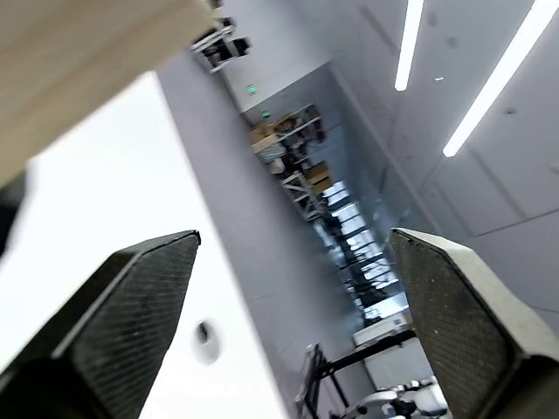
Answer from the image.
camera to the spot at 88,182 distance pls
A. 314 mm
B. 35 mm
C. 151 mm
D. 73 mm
A
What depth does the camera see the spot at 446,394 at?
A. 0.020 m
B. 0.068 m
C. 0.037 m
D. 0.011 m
B
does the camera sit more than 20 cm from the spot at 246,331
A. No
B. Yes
B
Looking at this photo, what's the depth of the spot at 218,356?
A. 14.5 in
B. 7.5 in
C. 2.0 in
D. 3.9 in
A
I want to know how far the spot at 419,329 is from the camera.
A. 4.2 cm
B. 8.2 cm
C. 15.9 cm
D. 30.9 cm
B
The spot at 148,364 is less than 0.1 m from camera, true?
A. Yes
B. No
A
